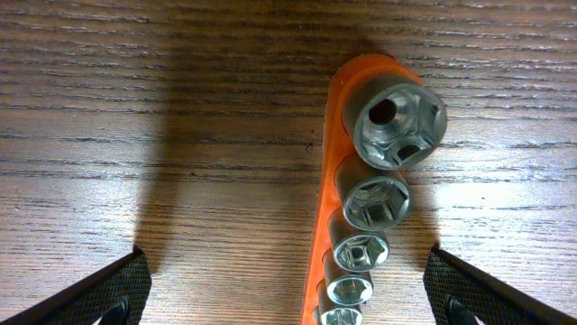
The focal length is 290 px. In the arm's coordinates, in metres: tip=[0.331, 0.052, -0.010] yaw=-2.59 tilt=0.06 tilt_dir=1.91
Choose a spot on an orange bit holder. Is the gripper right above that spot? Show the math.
Orange bit holder: pixel (367, 66)
Going straight down, the gripper lands at: (286, 262)
Error right in the image ≈ 0.015 m
Error up in the image ≈ 0.065 m
Image right, in the arm's axes = (cos(yaw), sin(yaw)) = (cos(-2.59), sin(-2.59)) = (-0.852, -0.524)
Image up, in the arm's axes = (-sin(yaw), cos(yaw)) = (0.524, -0.852)
Move = error right * image right + error up * image up = 0.015 * (-0.852, -0.524) + 0.065 * (0.524, -0.852) = (0.021, -0.063) m
Goal = tip + move = (0.331, 0.052) + (0.021, -0.063) = (0.352, -0.011) m
Length of the move = sqrt(0.021^2 + (-0.063)^2) = 0.066 m
Lined up (within 0.02 m)? 0.066 >= 0.02, so no
